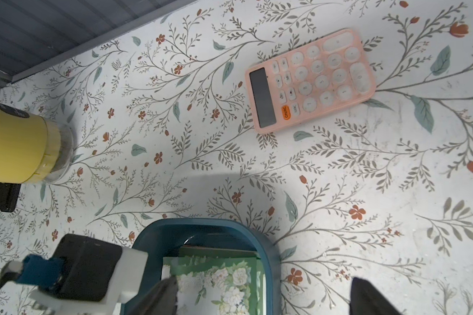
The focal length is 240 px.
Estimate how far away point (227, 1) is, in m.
0.371
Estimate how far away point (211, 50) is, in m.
0.364
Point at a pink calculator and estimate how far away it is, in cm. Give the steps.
Pixel: (318, 79)
Edges: (250, 103), (367, 60)
Apparent size = √((367 - 250)² + (103 - 60)²) = 125 px
Actual size ≈ 14.1 cm
Distance from the camera = focal length × actual size / apparent size = 240 × 14.1 / 125 = 27.1 cm
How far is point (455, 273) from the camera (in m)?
0.211
